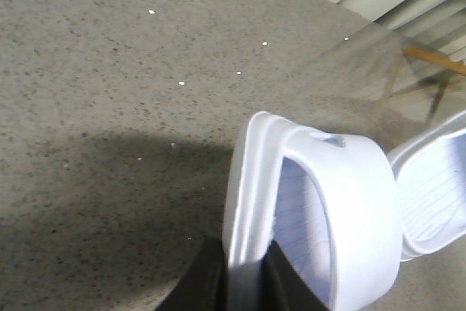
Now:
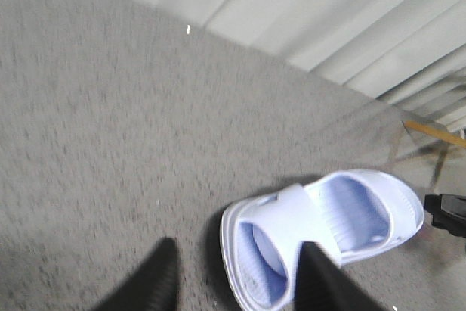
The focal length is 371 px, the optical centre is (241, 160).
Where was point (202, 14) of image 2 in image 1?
out of view
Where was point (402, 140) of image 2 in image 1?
[401, 71]
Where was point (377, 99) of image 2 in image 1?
[376, 22]
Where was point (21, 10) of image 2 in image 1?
out of view
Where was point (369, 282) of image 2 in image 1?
hidden
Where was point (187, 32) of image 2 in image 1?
out of view
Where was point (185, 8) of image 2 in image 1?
out of view
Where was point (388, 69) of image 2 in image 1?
out of view
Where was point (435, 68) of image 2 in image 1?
out of view
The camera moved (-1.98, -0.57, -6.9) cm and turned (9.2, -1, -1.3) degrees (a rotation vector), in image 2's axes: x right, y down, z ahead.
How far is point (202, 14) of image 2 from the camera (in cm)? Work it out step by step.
In image 1: out of view, so can't triangulate
Depth by eye ≈ 45.6 cm
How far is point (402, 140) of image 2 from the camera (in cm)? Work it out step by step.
In image 1: (401, 71)
Lens distortion: small
Corrected for the turn = (401, 71) rotated by (-9.2, 1, 1.3) degrees = (406, 135)
Disparity in y = 135 - 140 = -5 px, too small to triangulate
Depth by eye ≈ 92.1 cm
